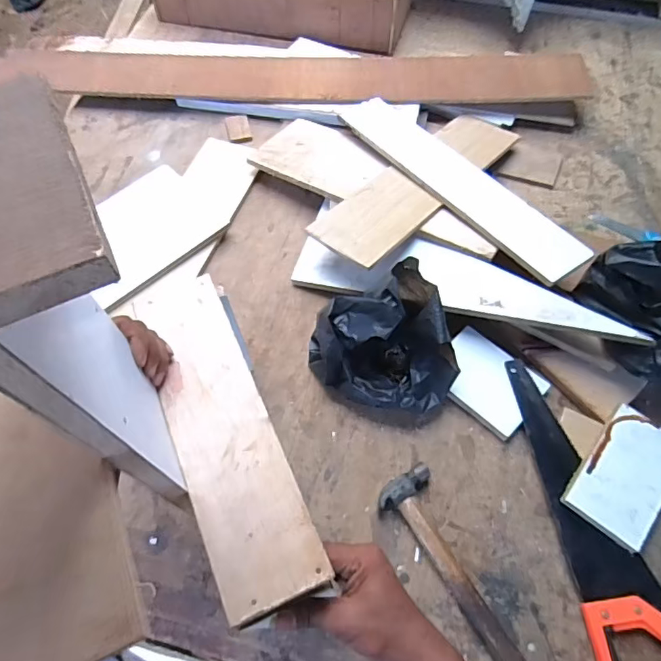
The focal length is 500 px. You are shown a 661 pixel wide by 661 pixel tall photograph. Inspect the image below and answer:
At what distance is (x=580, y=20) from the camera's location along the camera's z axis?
1.157 metres

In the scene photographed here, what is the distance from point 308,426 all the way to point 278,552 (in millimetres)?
294

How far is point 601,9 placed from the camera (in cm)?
115.4

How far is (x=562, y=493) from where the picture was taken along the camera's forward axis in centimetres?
62.9

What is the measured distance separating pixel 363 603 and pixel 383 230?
0.511 metres

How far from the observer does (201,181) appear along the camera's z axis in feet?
2.946

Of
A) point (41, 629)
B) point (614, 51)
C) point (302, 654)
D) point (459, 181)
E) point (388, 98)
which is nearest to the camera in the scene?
point (41, 629)

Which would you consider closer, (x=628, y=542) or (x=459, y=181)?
(x=628, y=542)

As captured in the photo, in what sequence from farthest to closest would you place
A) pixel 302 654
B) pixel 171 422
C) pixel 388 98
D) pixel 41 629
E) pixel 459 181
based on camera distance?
pixel 388 98 → pixel 459 181 → pixel 302 654 → pixel 171 422 → pixel 41 629

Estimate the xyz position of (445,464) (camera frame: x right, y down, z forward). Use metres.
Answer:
(0.155, 0.180, 0.668)

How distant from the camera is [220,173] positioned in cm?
91.2

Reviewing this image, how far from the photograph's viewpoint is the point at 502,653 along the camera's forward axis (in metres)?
0.547

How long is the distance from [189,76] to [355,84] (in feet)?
1.122

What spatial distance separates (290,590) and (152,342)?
247 mm

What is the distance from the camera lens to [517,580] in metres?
0.599

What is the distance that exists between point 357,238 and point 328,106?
0.362 m

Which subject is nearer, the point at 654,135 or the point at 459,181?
the point at 459,181

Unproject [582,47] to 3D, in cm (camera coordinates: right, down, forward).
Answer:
(56.6, -63.5, 111.7)

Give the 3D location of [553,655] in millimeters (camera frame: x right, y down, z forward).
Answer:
(252, 367, 563)

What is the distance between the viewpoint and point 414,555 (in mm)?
611

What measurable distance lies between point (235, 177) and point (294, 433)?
490 mm

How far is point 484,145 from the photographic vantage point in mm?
907
